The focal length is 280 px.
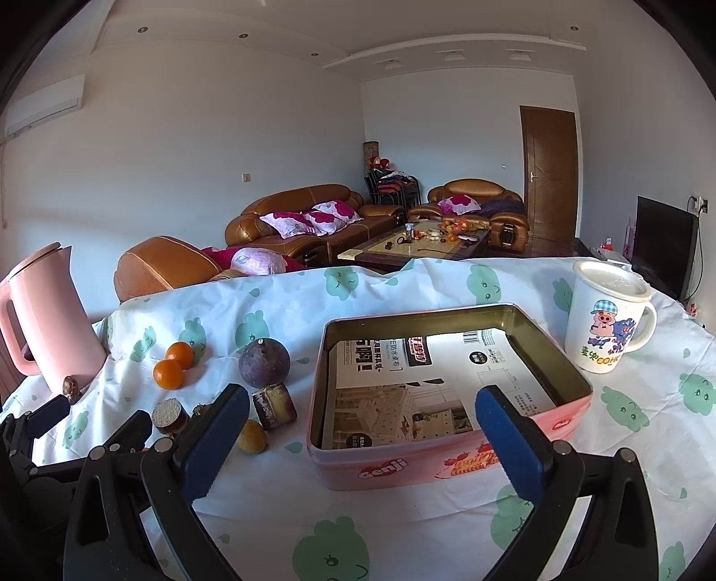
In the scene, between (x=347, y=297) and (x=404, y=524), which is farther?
(x=347, y=297)

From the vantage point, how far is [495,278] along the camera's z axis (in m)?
0.31

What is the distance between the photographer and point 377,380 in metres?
0.25

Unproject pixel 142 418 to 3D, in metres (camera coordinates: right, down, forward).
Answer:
(-0.135, 0.068, 0.119)

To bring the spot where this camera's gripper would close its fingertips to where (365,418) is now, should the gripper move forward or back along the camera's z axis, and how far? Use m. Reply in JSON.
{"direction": "forward", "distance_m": 0.078}

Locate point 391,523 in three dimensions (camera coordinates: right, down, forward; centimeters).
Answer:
(1.8, 13.0, 12.7)

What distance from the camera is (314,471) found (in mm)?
167

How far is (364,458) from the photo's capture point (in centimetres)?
13.5

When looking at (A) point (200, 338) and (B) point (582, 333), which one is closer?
(B) point (582, 333)

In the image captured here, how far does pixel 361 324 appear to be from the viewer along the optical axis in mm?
269

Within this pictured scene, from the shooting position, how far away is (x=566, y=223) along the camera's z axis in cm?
318.7

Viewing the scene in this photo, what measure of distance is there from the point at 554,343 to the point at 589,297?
0.06m

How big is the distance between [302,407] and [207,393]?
107mm

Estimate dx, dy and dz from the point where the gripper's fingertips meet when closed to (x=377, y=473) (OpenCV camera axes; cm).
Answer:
(0.8, 6.1, 1.2)

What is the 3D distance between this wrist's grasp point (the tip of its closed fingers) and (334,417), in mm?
99

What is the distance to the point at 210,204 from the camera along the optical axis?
220.0 centimetres

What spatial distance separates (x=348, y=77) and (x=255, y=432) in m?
5.02

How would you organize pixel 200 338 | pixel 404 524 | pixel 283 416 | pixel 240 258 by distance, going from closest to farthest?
pixel 404 524
pixel 283 416
pixel 200 338
pixel 240 258

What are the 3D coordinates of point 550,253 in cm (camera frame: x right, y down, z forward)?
(245.2, -70.9, 290.3)

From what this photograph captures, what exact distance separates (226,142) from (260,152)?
455 millimetres

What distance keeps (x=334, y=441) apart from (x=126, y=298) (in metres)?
1.83

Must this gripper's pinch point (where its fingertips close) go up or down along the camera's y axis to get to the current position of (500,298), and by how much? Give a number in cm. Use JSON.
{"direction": "up", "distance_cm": 4.7}

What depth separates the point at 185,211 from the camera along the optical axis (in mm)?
1985

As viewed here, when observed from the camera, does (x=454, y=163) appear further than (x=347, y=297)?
Yes

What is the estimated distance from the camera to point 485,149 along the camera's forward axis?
3.32m

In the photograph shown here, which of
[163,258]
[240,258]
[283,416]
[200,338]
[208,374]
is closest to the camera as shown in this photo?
[283,416]

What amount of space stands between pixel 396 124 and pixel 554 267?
14.857ft
